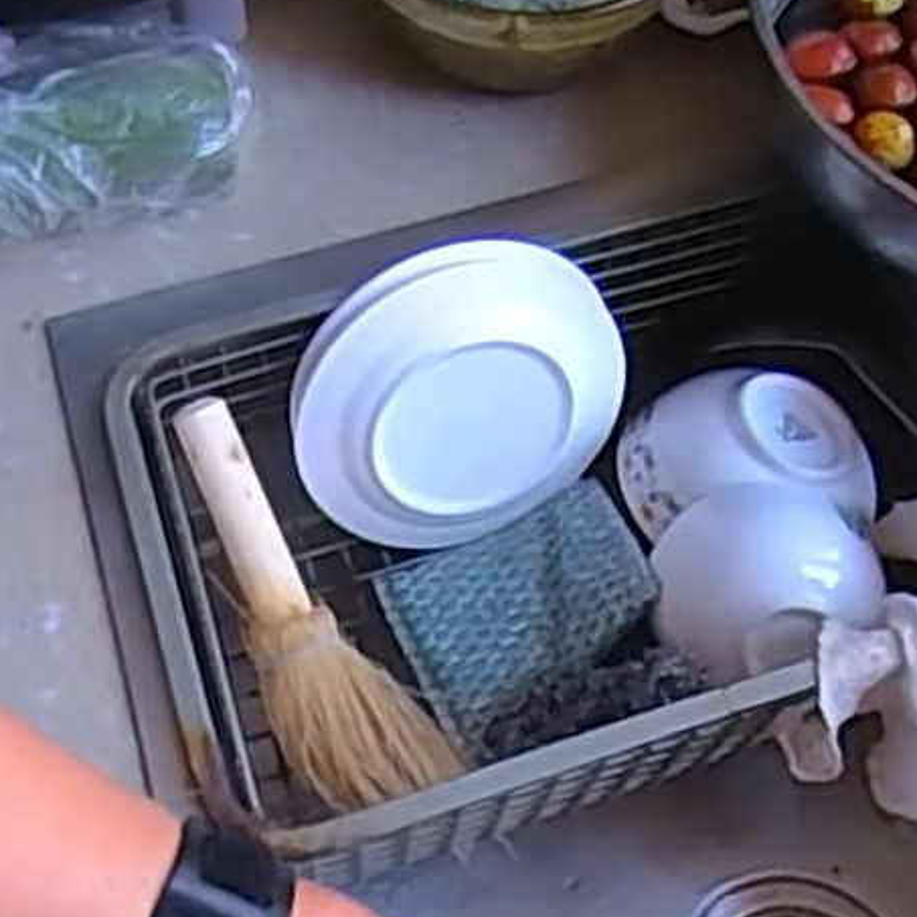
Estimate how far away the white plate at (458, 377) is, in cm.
59.6
